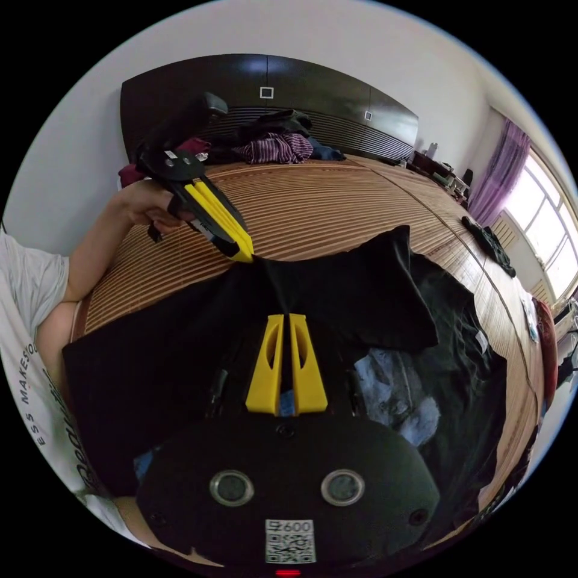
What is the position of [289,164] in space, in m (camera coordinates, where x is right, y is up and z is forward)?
(0.009, 0.523, 0.558)

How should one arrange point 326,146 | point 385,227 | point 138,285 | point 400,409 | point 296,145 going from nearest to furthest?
point 400,409 < point 138,285 < point 385,227 < point 296,145 < point 326,146

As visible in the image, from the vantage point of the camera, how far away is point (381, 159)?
112.7 cm

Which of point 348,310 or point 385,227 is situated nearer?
point 348,310

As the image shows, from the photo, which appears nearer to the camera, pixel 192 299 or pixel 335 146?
pixel 192 299

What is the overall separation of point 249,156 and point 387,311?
2.424 ft

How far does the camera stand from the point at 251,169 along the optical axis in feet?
1.66

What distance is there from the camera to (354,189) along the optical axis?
1.587 feet

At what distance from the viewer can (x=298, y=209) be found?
14.74 inches

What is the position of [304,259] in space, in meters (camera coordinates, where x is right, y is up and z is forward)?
(0.029, 0.064, 0.290)

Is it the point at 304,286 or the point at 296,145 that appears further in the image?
the point at 296,145

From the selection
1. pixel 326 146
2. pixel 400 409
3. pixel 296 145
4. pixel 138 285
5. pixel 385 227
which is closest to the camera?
pixel 400 409

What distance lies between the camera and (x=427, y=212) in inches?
19.78

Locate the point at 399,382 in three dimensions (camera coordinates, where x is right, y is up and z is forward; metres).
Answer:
(0.160, -0.124, 0.192)

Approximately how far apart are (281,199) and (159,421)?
0.50m

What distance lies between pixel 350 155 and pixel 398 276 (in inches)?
48.42

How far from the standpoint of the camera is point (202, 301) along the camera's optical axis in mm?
231

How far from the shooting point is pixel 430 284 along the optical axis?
285 mm

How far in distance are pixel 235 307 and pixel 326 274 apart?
15.3 centimetres

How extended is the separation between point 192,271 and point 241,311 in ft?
0.38

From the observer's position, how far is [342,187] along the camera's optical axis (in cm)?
48.0

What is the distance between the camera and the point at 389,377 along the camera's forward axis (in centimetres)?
19.6

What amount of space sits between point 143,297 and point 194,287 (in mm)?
100
